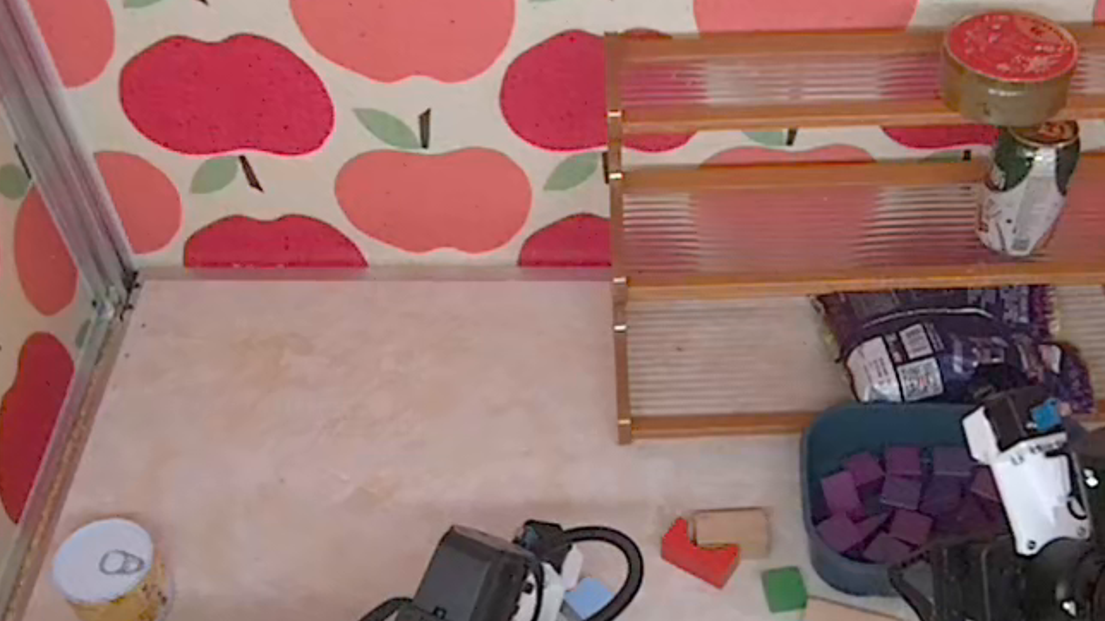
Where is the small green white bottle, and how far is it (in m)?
(1026, 174), 0.959 m
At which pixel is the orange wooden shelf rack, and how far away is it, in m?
(803, 218), 1.218 m
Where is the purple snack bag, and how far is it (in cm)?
(894, 343), 108.5 cm
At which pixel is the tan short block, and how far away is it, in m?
(752, 529), 1.028 m
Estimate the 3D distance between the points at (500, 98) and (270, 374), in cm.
32.9
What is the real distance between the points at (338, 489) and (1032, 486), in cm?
60.1
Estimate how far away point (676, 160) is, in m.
1.182
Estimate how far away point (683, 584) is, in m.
1.022
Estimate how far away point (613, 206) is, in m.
1.043
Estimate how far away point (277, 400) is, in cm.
114.4
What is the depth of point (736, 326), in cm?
119.4
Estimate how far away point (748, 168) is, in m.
1.162
